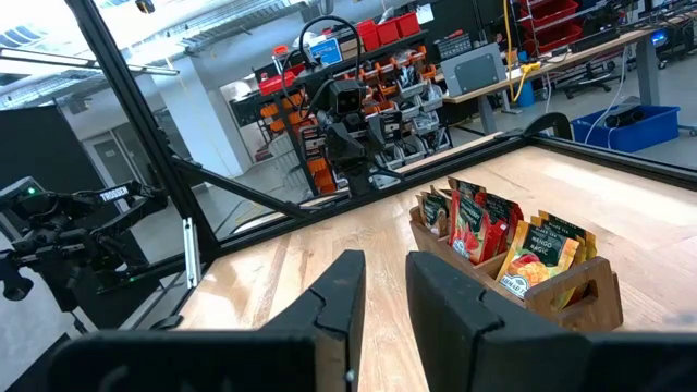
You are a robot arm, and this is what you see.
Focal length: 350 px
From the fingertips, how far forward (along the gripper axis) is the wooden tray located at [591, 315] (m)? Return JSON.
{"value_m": 0.121}
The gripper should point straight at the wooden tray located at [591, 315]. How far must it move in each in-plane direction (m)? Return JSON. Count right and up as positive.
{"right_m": 0.172, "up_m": -0.121}
